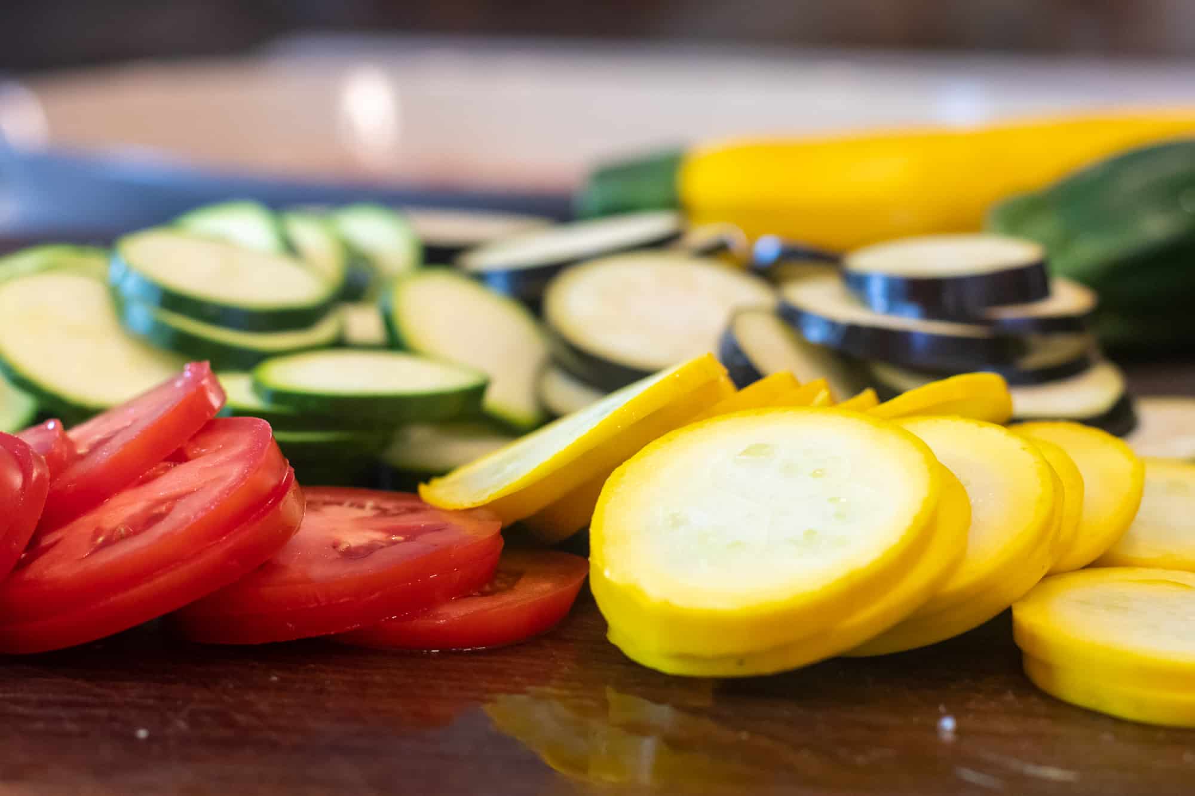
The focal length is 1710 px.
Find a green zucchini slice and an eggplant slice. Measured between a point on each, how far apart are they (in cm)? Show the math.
Green zucchini slice: at (370, 385), depth: about 36.0 cm
Eggplant slice: at (913, 335), depth: about 38.1 cm
Gap in the image plane: about 11.9 cm
Depth gap = 38.1 - 36.0 = 2.1 cm
Total distance = sqrt(gap in the image plane^2 + depth gap^2) = sqrt(11.9^2 + 2.1^2) = 12.1 cm
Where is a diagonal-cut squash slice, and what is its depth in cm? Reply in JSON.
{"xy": [759, 533], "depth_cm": 28.2}
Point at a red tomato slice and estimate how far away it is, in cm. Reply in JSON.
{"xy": [351, 570], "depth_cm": 29.8}
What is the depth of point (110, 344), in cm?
39.1
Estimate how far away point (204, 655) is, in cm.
30.4
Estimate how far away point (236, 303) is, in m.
0.394
